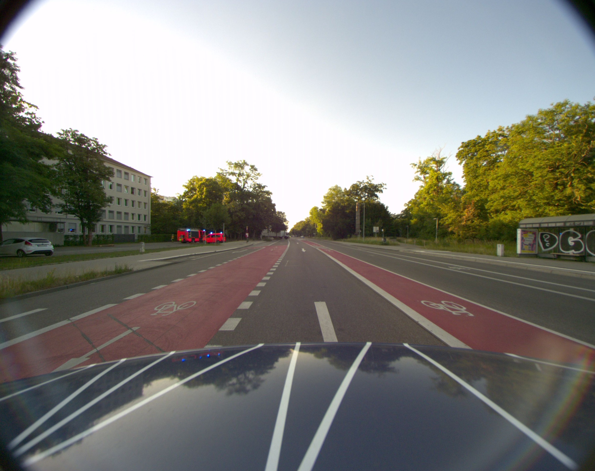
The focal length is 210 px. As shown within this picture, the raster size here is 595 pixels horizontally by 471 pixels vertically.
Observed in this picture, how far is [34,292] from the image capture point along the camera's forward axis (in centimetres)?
622

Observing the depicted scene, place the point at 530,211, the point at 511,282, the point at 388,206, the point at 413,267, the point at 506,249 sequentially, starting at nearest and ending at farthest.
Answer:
the point at 511,282 < the point at 413,267 < the point at 506,249 < the point at 530,211 < the point at 388,206

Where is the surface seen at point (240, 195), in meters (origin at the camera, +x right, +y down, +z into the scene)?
(-14.43, -10.54, 52.25)

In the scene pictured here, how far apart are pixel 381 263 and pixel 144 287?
1187 centimetres

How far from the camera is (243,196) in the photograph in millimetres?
51747

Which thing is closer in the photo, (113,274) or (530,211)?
(113,274)

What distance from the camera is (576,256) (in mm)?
13336

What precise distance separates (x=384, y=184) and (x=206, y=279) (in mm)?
75688

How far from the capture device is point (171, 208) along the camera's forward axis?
68186 mm

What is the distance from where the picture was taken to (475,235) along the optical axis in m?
29.3

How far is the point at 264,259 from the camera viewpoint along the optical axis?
1487cm

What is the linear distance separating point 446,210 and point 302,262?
29.0 metres

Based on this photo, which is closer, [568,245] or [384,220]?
[568,245]

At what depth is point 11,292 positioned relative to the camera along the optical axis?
5781 mm

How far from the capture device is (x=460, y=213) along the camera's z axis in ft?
102

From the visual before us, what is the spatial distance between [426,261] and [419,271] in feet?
17.1

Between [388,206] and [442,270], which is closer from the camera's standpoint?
[442,270]

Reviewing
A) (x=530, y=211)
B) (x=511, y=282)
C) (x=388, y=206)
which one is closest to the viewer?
(x=511, y=282)

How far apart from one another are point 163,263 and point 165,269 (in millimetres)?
2166

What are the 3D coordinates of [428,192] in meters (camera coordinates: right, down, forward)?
(33.35, -11.59, 53.66)

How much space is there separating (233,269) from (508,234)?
2949 cm

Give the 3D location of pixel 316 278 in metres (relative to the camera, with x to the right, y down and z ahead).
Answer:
(0.71, 1.57, 8.21)

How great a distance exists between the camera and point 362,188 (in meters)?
66.2
